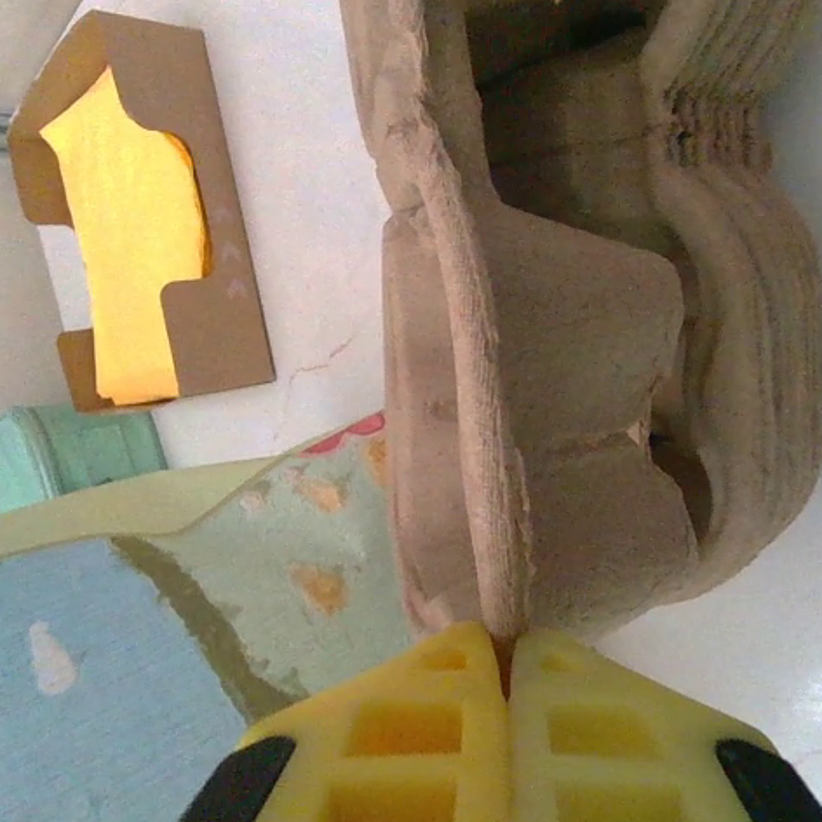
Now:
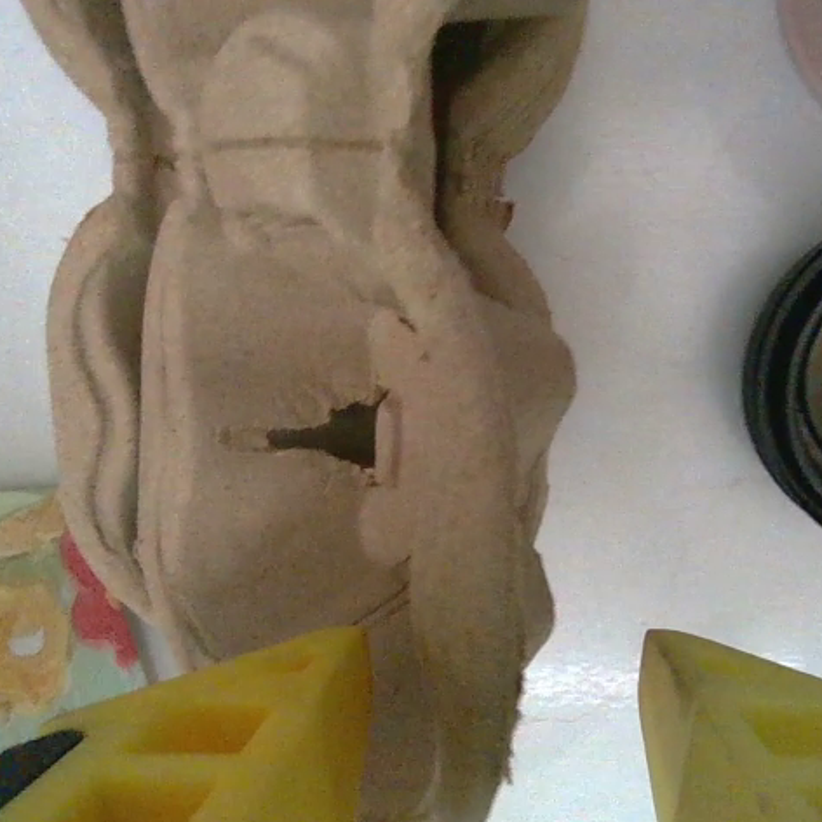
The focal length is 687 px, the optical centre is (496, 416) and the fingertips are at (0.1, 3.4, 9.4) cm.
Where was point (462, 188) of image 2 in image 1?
[657, 136]
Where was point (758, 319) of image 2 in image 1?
out of view
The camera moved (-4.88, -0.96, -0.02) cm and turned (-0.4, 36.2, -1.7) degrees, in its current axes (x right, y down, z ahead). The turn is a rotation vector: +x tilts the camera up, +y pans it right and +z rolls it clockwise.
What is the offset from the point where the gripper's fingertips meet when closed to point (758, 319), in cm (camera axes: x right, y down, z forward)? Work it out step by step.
Match in image 1: out of view, so can't triangulate
Depth ≈ 18.4 cm
Right of the camera = (x - centre x) × depth / focal length = (758 - 496) × 18.4 / 687 = 7.0 cm
Down from the camera = (y - centre y) × depth / focal length = (319 - 416) × 18.4 / 687 = -2.6 cm
Offset = (right, down, depth) - fingertips = (7.0, -2.6, 18.4) - (0.1, 3.4, 9.4) = (6.9, -6.0, 9.0) cm
Between the fingers? no
